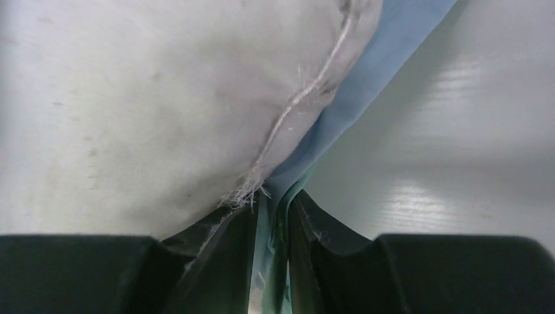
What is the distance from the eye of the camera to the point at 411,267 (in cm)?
3.2

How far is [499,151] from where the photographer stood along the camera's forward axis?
0.509 feet

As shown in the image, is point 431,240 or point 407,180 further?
point 407,180

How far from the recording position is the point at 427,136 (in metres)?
0.17

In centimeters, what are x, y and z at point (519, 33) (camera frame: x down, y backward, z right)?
(-6.2, -14.1, 12.3)

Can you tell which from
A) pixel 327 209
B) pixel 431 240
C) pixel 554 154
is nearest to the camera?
pixel 431 240

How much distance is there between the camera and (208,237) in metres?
0.08

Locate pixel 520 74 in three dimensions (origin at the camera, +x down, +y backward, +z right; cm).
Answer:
(-4.2, -14.4, 12.7)

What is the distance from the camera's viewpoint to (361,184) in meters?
0.20

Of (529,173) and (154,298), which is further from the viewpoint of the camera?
(529,173)

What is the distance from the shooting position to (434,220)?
7.12 inches

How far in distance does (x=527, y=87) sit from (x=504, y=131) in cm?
2.4

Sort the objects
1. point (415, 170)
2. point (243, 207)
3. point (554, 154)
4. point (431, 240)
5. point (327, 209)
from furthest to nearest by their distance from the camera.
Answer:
point (327, 209) > point (415, 170) > point (554, 154) > point (243, 207) > point (431, 240)

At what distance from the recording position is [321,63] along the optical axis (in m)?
0.12

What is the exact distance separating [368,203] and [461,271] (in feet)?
0.59

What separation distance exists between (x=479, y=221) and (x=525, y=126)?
0.194ft

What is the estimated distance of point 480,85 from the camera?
154 millimetres

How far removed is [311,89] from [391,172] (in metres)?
0.10

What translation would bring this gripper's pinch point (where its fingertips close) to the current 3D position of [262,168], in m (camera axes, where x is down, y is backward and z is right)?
(-0.012, 0.016, -0.004)

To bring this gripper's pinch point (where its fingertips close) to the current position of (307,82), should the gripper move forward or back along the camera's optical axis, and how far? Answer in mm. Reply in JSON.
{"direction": "back", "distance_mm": 23}

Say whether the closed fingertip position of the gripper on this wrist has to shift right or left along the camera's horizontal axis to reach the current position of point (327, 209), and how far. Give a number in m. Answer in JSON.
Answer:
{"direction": "right", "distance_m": 0.044}

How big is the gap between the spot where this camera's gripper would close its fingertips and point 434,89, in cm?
11.4

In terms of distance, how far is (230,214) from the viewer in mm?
100

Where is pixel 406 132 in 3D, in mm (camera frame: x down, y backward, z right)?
(-15, -178, 83)

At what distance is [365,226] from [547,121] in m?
0.12

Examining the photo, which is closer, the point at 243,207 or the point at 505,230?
the point at 243,207
